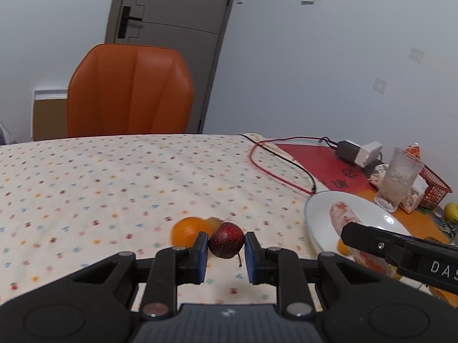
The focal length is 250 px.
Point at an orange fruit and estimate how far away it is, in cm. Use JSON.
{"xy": [184, 233], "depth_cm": 23.3}
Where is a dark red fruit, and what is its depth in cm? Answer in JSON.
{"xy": [226, 242], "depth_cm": 14.6}
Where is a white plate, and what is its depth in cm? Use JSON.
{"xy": [323, 205], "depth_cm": 34.8}
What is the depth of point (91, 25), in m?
1.231
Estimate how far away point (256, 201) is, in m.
0.366
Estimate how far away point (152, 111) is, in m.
0.904
